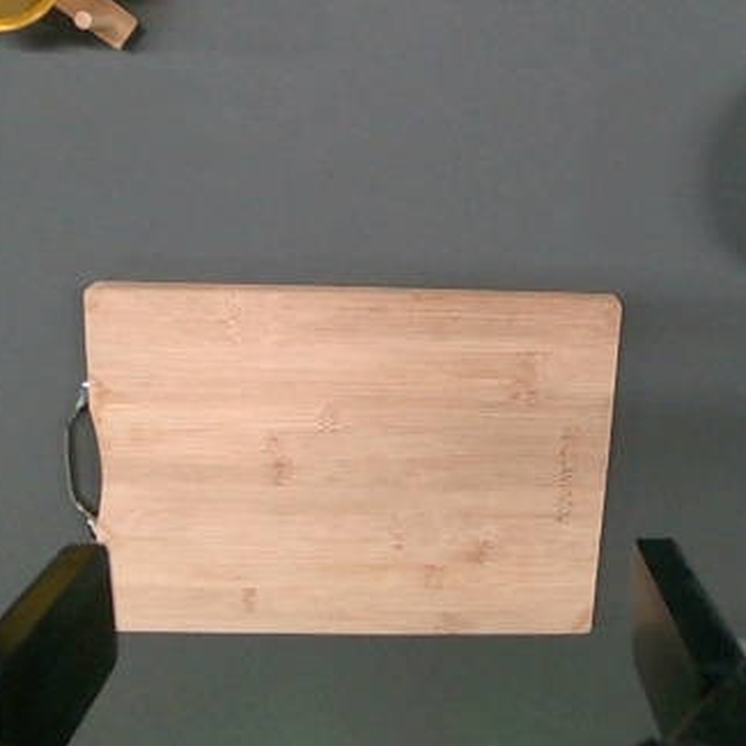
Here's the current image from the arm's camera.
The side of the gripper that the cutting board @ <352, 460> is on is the left.
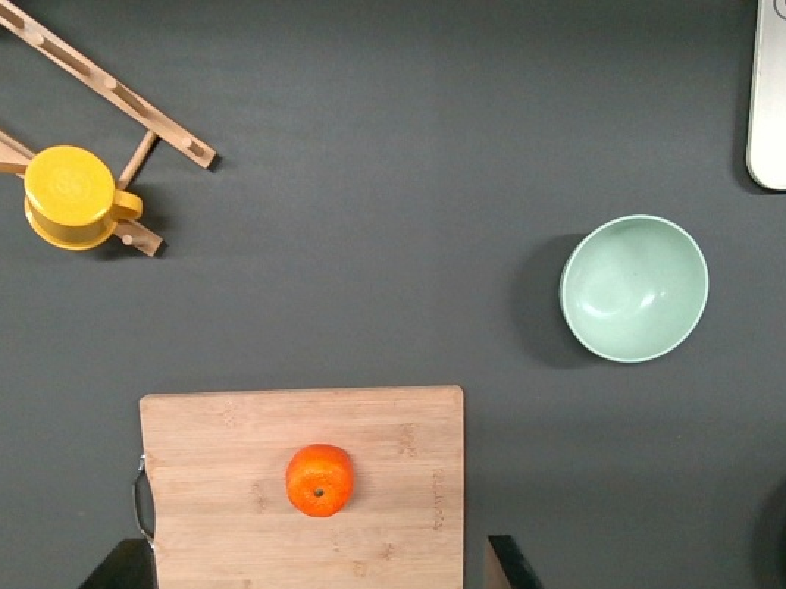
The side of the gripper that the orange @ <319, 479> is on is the left.
